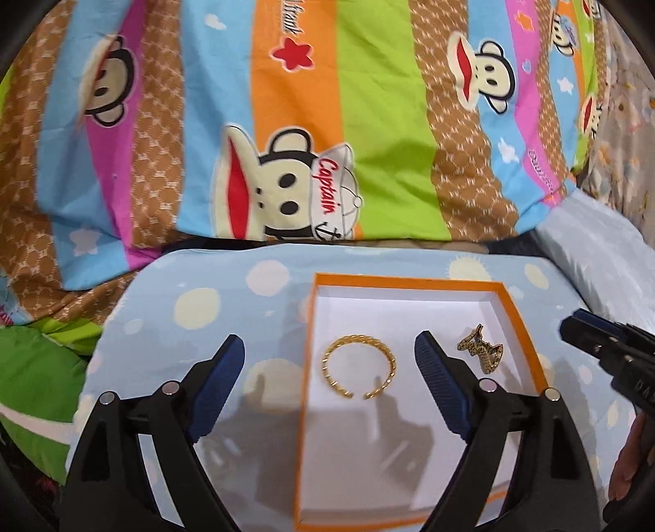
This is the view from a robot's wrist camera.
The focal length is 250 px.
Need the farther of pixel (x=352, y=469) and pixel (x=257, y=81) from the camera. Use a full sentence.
Between pixel (x=257, y=81) and pixel (x=352, y=469), the one that lies farther from the camera is pixel (x=257, y=81).
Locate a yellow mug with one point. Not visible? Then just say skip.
skip
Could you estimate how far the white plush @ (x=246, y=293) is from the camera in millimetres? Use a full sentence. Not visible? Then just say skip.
skip
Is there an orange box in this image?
Yes
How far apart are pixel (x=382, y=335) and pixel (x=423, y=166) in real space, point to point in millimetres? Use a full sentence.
The Euclidean distance from pixel (x=382, y=335) to pixel (x=423, y=166) measures 283 millimetres.
